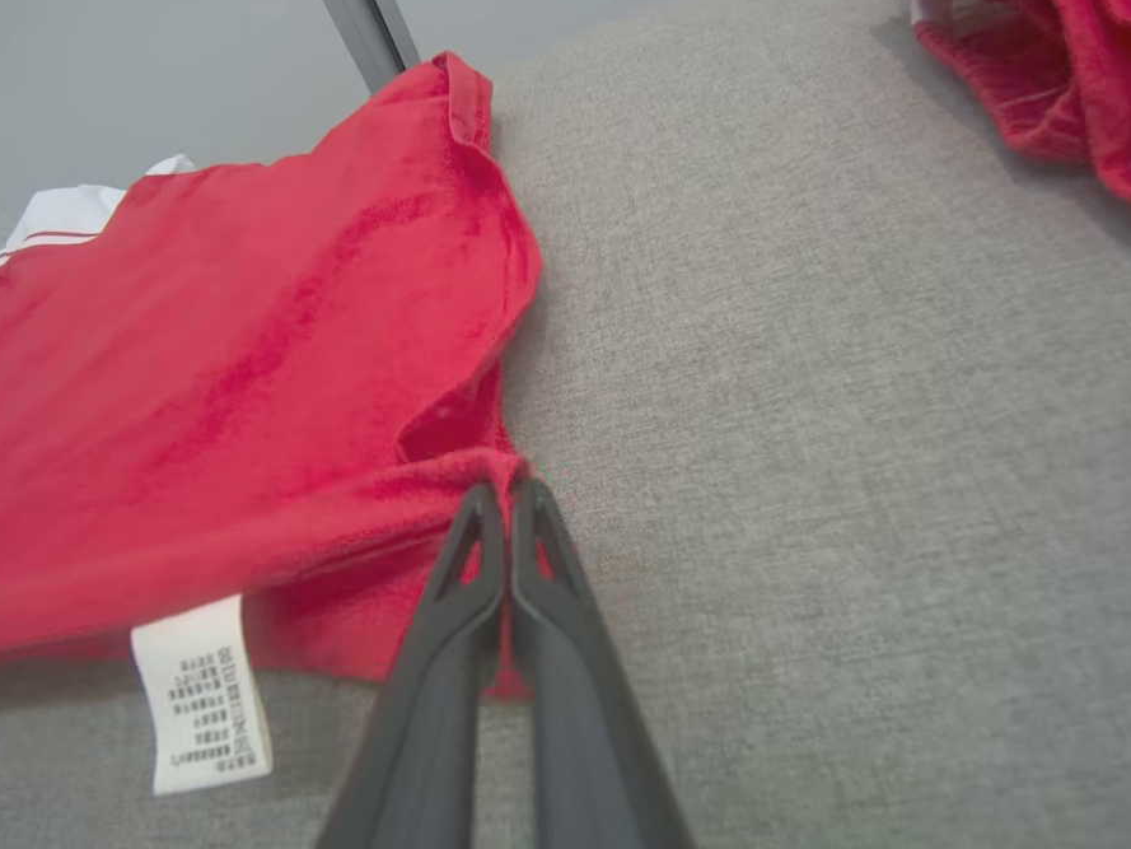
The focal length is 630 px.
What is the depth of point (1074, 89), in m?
0.14
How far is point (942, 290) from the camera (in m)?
0.14
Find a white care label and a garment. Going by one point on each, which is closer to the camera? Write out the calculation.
White care label: pixel (215, 751), depth ≈ 12.1 cm
Garment: pixel (181, 424), depth ≈ 20.0 cm
Depths: 12.1 < 20.0
Answer: white care label
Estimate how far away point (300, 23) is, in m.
0.63
